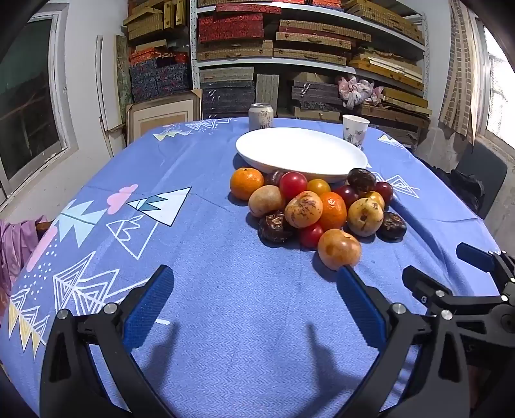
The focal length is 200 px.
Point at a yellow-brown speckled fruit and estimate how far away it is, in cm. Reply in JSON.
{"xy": [303, 211], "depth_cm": 18.5}
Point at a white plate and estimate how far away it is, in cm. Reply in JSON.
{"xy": [317, 154], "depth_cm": 40.0}
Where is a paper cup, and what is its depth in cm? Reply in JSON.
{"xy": [354, 125], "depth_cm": 40.7}
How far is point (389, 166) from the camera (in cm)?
38.4
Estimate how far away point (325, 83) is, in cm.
119.2
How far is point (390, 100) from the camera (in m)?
1.032
